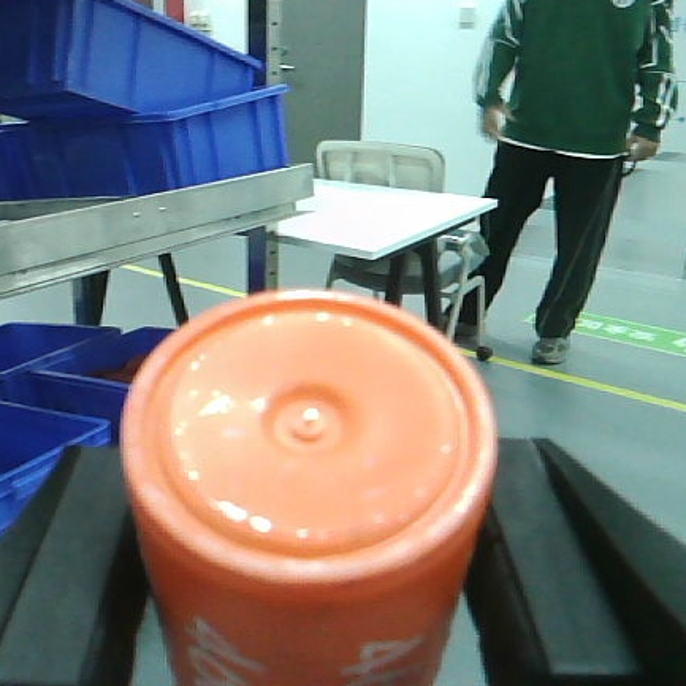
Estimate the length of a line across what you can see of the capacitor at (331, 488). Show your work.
Real span ≈ 4.0 cm
Opposite edges: (127, 488), (491, 488)
Span in the image = 491 - 127 = 364 px
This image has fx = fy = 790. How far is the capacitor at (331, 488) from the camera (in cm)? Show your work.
Distance from the camera = focal length * real span / span in the image = 790 * 4.0 / 364 = 8.7 cm
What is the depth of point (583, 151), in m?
2.98
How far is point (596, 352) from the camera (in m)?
3.39
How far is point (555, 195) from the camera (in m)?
3.23
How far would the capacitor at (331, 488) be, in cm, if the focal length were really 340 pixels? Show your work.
Distance from the camera = focal length * real span / span in the image = 340 * 4.0 / 364 = 3.7 cm
